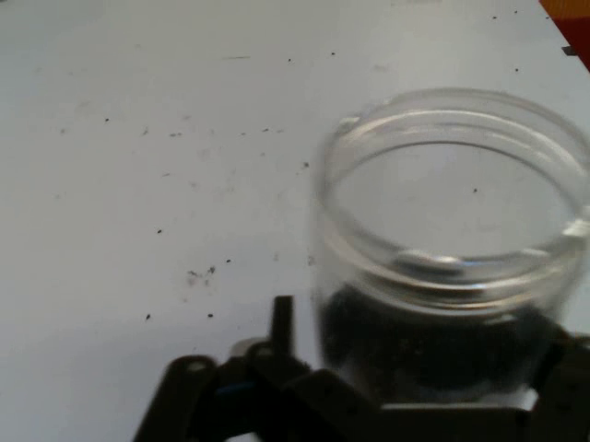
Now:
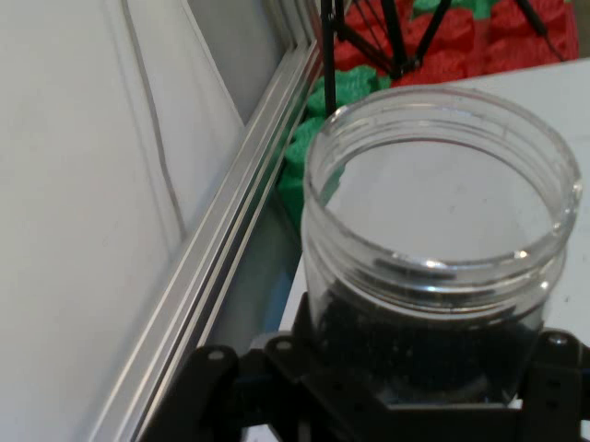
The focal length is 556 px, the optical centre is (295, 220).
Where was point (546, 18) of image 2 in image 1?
out of view
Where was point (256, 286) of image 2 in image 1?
out of view
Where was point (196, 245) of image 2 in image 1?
out of view
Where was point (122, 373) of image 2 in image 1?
out of view
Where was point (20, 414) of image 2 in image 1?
out of view
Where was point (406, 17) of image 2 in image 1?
out of view
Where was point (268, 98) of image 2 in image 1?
out of view
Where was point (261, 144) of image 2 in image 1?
out of view
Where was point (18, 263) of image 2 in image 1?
out of view
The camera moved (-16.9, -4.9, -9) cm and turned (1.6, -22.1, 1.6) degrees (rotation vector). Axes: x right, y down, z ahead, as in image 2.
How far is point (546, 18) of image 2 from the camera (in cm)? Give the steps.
In image 1: out of view, so can't triangulate
Estimated depth ~ 91.6 cm
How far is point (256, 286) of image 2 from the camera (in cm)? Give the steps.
In image 1: out of view, so can't triangulate
Estimated depth ~ 92.0 cm
